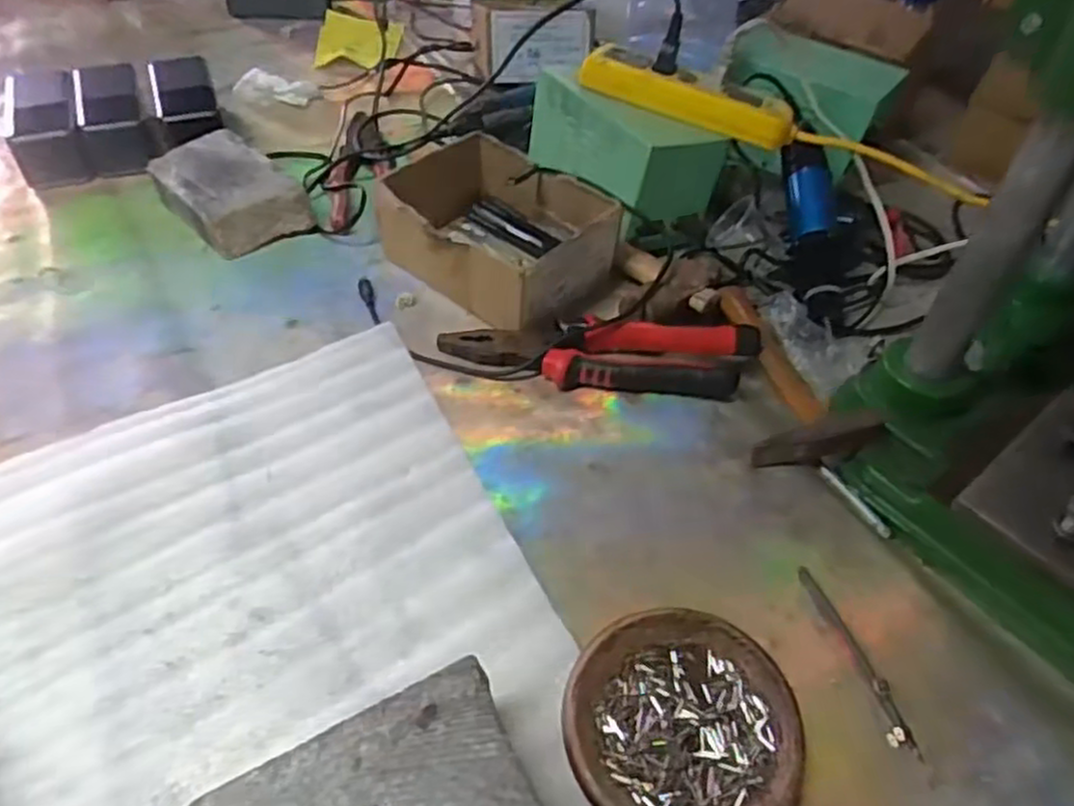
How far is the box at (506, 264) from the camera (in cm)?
60.6
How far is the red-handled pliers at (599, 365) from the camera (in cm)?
54.4
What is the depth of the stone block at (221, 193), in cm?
65.2
